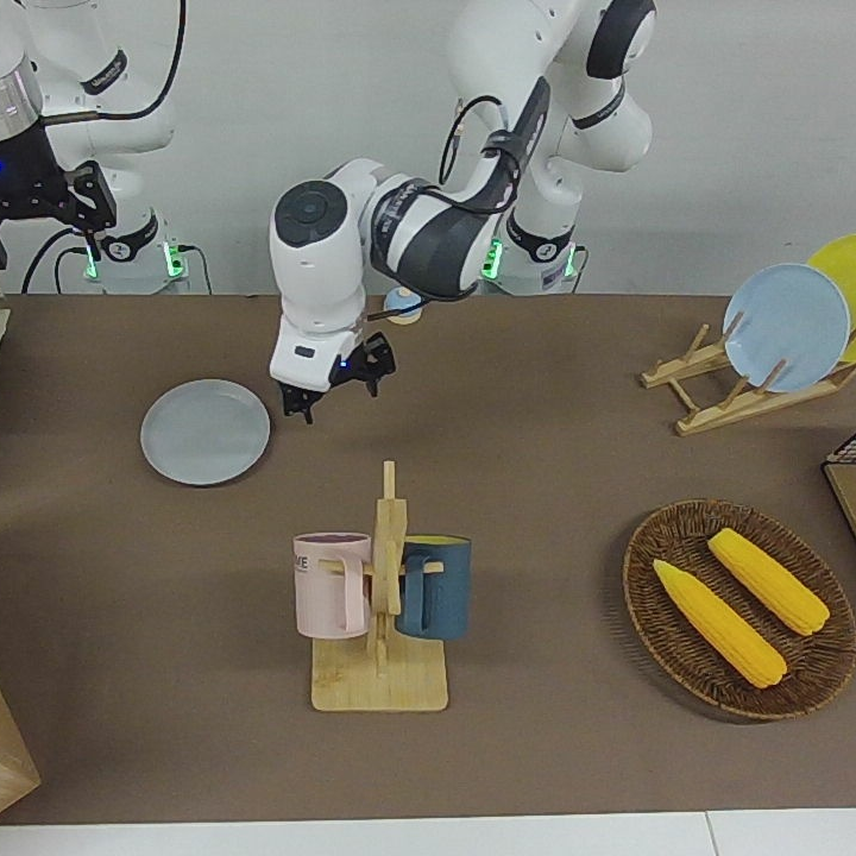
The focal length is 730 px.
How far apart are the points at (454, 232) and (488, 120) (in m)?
0.171
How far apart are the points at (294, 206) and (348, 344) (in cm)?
17.0
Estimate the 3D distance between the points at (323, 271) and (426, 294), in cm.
10.7
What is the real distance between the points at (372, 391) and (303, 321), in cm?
22.7
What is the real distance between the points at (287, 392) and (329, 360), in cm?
12.6
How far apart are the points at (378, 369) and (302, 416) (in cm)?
11.6
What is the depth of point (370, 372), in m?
0.914
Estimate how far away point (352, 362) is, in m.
0.838
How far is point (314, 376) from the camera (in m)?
0.760
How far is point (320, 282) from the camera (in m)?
0.690
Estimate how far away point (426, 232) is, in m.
0.684
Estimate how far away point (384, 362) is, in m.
0.909
